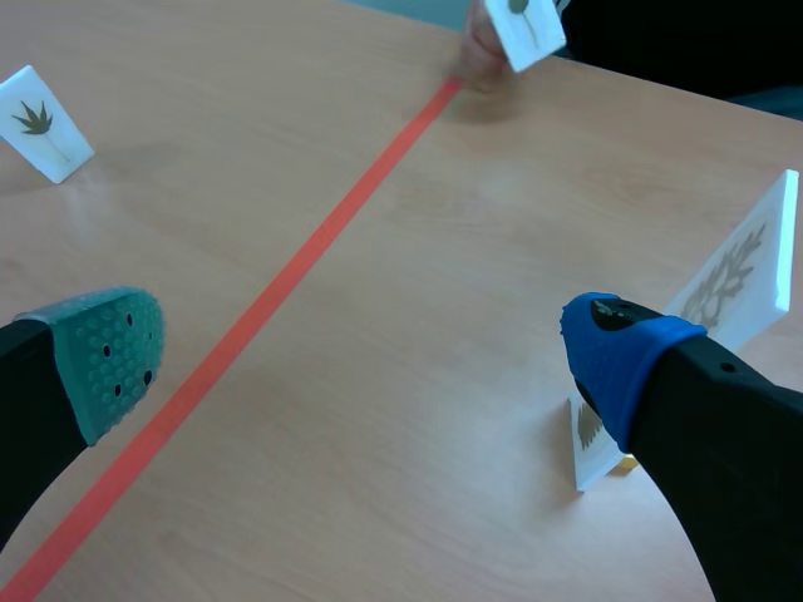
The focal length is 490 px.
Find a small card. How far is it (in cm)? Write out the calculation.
Location: (38, 126)
Endpoints: (12, 146), (63, 109)
Apparent size = sqrt((63 - 12)**2 + (146 - 109)**2) = 63 px
Actual size ~ 5.4 cm
Distance from the camera = focal length * actual size / apparent size = 490 * 5.4 / 63 = 42.0 cm
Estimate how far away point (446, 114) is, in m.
0.522
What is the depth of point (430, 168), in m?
0.475
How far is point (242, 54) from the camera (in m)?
0.583
